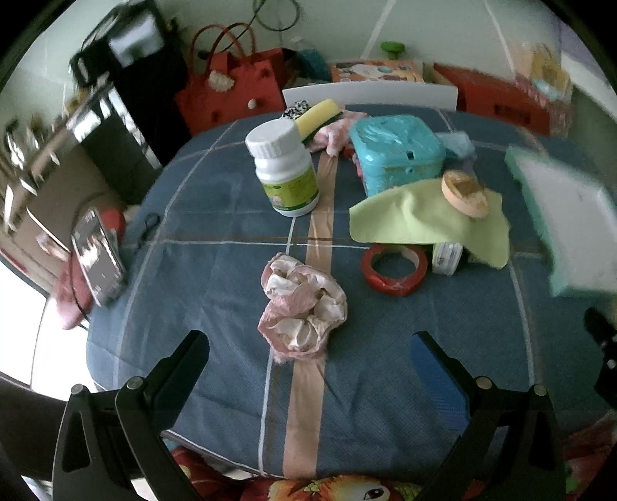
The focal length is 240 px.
viewer distance to point (402,336) (cm)	17.4
point (448,306) / the pink scrunchie seen at (303,308) distance (cm)	12.4
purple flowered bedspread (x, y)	No purple flowered bedspread in view.
